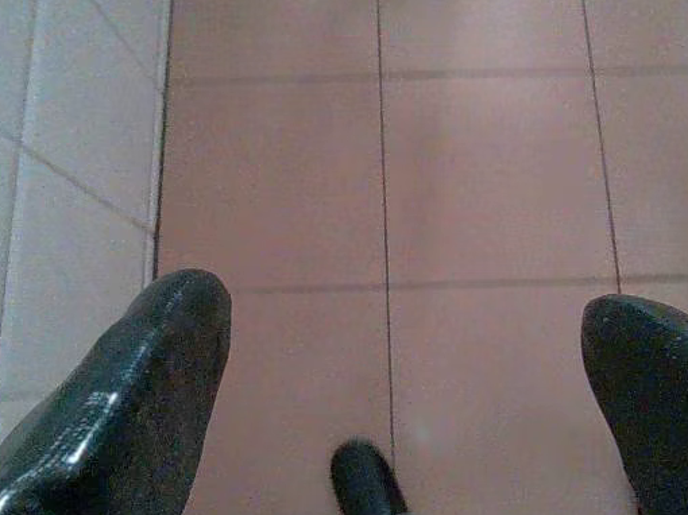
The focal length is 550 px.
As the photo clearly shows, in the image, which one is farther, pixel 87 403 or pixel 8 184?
pixel 8 184

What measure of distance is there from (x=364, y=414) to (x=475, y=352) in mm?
156

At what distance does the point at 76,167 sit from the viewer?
21.01 inches

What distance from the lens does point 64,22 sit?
0.52m

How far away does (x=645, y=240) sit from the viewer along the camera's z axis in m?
0.70

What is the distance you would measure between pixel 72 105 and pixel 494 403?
21.92 inches

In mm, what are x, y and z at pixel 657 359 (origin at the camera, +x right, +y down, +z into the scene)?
(44, 14, 75)

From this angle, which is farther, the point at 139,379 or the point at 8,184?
the point at 8,184

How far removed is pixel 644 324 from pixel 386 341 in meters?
0.61

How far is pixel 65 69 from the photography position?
0.52m

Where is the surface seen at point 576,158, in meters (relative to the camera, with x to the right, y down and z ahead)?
(0.315, -0.134, 0.737)

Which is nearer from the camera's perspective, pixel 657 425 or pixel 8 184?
pixel 657 425

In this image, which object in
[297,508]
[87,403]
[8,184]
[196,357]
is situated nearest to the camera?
[87,403]

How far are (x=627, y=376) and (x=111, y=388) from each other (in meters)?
0.07

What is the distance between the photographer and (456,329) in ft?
2.24

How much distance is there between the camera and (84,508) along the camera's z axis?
0.06 m

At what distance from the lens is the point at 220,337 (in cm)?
9.8

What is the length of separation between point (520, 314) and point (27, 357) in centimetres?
52.8

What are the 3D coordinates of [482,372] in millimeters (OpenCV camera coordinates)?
(170, 143, 671)

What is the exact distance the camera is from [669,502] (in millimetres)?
74

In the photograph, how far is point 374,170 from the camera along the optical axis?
74.4 cm

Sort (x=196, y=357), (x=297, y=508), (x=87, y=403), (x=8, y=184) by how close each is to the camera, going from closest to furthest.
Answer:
(x=87, y=403), (x=196, y=357), (x=8, y=184), (x=297, y=508)
